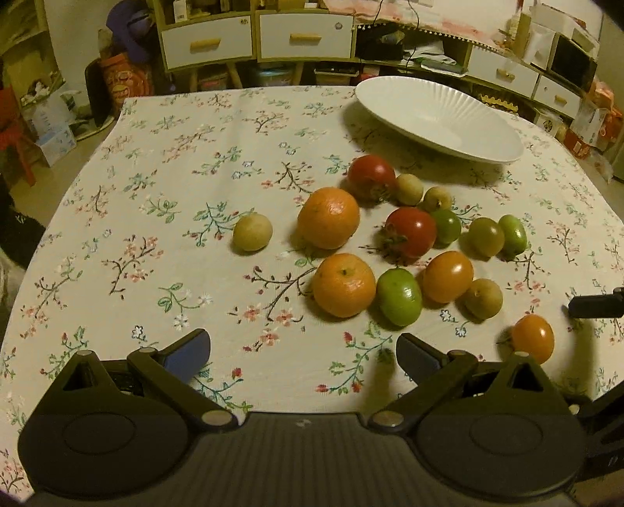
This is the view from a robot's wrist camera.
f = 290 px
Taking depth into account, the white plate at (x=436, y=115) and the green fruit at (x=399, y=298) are 0.303 m apart.
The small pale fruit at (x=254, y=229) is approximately 0.025 m in width.
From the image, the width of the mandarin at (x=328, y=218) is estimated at 0.036 m.
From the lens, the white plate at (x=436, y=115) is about 0.322 m away.
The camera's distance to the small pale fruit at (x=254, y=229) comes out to 0.188 m.
